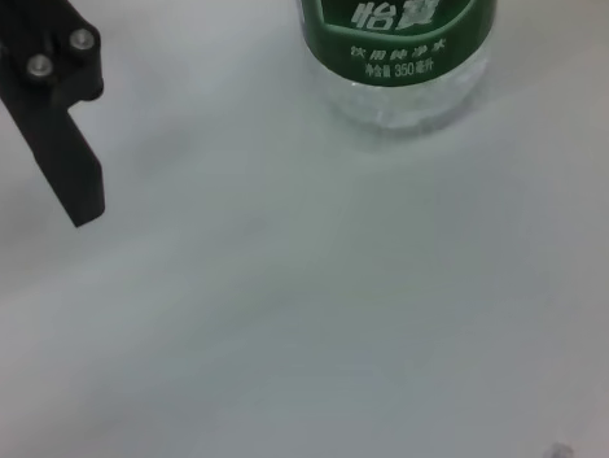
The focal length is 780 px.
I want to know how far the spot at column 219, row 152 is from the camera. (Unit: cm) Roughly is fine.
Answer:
approx. 27 cm
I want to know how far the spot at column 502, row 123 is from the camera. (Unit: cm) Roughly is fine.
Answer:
approx. 26 cm
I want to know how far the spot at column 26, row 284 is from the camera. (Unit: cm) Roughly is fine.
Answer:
approx. 25 cm
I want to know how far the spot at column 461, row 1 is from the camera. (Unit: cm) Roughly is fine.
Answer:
approx. 21 cm
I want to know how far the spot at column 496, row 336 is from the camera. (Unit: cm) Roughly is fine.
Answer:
approx. 23 cm
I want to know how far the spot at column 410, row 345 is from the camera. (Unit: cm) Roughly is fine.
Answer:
approx. 23 cm
